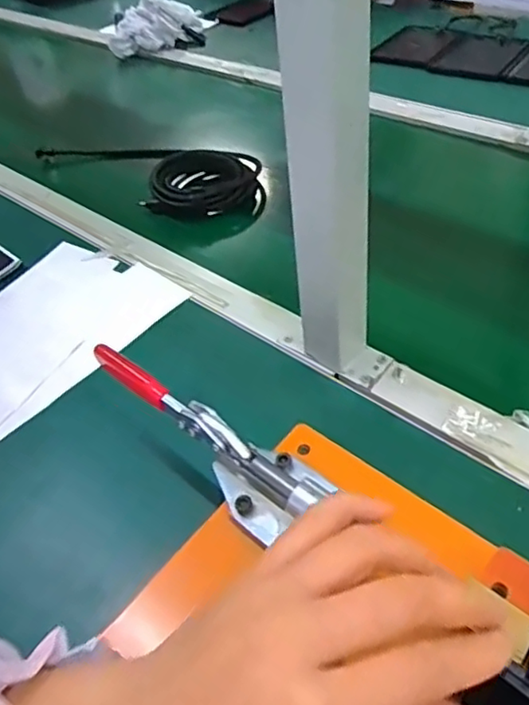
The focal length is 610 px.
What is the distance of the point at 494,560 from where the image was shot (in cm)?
31.1

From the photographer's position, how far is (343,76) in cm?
35.1

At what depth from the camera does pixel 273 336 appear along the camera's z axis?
0.568 meters

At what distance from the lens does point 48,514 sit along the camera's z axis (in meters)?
0.491

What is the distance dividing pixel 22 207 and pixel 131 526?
1.649ft

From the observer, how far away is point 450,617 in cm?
24.1

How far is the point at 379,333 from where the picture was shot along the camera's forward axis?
849mm

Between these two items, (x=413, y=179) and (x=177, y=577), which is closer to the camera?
(x=177, y=577)

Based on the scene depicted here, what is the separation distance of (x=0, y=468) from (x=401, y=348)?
1.765ft

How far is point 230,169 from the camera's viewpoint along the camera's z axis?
0.742 metres

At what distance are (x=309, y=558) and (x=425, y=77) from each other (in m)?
0.909

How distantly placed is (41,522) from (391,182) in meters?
0.551

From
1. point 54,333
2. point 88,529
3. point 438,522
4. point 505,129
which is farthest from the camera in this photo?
point 505,129

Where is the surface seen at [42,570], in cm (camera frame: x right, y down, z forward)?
(-15.7, 15.1, 46.5)

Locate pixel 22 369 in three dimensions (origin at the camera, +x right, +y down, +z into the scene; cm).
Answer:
(-24.0, 1.4, 62.6)

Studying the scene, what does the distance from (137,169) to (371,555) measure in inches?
26.48

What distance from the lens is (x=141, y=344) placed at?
0.591m

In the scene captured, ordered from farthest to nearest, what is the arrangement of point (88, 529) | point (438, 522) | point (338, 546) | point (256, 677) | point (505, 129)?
point (505, 129)
point (88, 529)
point (438, 522)
point (338, 546)
point (256, 677)

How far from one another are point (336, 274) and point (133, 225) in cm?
43.9

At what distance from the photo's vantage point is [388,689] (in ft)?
0.726

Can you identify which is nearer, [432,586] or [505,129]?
[432,586]

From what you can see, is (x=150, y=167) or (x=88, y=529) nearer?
(x=88, y=529)

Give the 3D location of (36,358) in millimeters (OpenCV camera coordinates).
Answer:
(-230, 3, 633)
